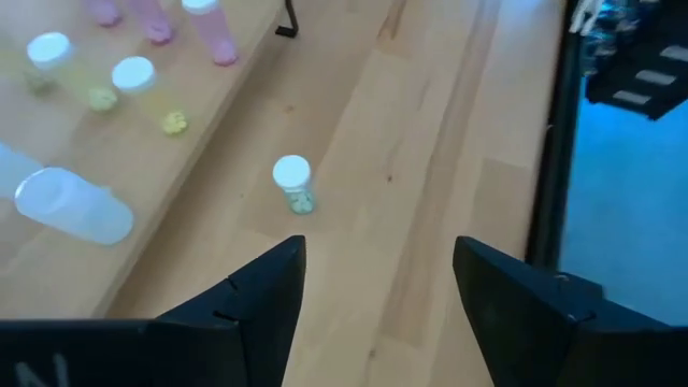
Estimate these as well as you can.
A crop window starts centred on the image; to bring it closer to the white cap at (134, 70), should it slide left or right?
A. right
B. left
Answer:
B.
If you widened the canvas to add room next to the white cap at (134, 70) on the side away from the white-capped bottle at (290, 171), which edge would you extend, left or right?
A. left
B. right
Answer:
A.
